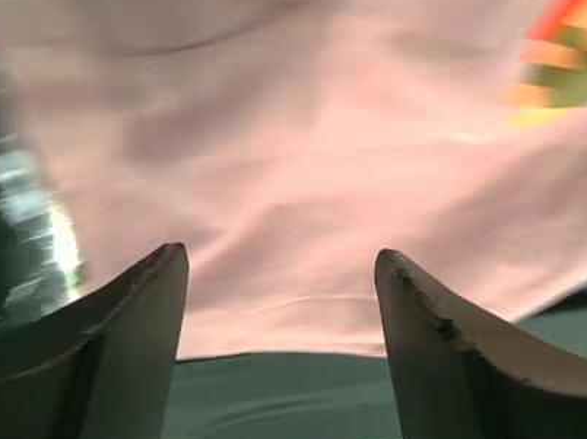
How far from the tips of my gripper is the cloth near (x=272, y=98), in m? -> 0.062 m
